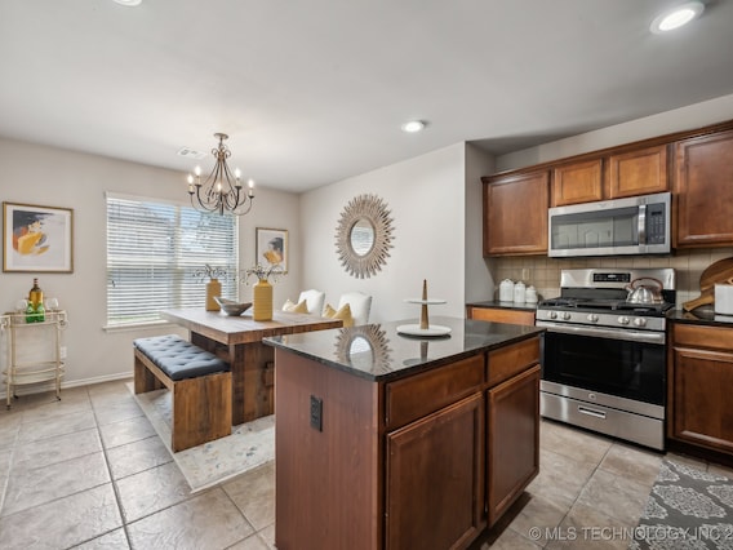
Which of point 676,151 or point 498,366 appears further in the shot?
point 676,151

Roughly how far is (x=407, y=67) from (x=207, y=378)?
8.13 feet

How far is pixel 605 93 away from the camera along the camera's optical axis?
2.60 metres

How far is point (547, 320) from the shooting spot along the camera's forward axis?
2963 mm

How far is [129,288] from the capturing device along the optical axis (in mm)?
3964

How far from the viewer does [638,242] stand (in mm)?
2811

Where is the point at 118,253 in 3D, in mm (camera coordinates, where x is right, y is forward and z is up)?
(-2842, 3878, 243)

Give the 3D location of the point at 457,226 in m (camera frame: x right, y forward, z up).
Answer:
(0.90, 3.58, 0.48)

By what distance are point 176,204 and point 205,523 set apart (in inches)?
146

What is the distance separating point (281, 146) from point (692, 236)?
3489 mm

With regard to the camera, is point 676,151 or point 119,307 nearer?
point 676,151

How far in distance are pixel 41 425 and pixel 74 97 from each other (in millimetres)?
2521

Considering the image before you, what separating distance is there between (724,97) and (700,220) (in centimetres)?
92

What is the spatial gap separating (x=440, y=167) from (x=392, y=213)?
780 mm

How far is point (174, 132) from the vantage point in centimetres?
312

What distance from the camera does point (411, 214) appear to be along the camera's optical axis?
158 inches

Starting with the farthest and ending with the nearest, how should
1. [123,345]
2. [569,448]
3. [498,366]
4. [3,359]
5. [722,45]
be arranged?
[123,345]
[3,359]
[569,448]
[722,45]
[498,366]

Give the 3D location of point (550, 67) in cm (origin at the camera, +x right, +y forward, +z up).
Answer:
(114, 226, 129)

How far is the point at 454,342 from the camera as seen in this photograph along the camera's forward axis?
1563mm

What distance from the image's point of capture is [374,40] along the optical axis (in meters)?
1.97

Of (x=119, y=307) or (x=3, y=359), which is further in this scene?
(x=119, y=307)

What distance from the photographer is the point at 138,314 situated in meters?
4.03

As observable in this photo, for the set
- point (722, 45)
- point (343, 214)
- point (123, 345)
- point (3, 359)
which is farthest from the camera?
point (343, 214)
